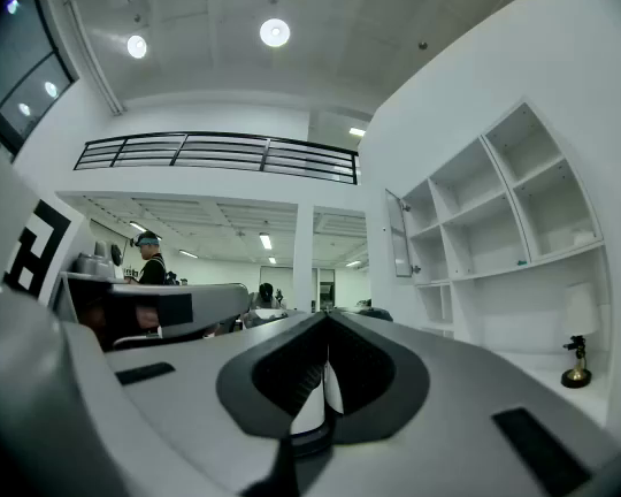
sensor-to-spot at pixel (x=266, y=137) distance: 2.6 m
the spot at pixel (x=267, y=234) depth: 3.5 m
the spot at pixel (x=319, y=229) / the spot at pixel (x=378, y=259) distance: 1.6 m
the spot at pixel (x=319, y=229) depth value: 3.3 m
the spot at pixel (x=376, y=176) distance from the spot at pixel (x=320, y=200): 0.8 m
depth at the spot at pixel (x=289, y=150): 2.6 m
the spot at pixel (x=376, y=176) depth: 2.0 m
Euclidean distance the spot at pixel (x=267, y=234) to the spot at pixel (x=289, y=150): 1.7 m
